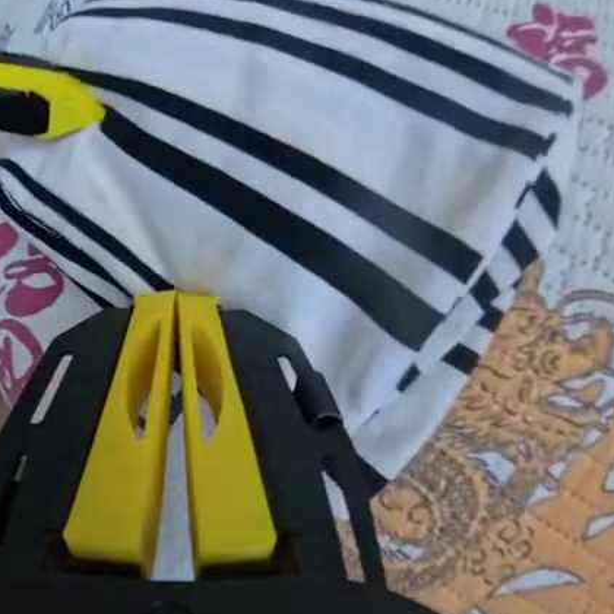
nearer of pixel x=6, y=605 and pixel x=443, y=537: pixel x=6, y=605
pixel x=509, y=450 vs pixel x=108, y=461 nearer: pixel x=108, y=461
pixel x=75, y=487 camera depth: 5.9 centimeters
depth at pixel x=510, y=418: 12.8 centimeters
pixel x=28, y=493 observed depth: 5.4 centimeters
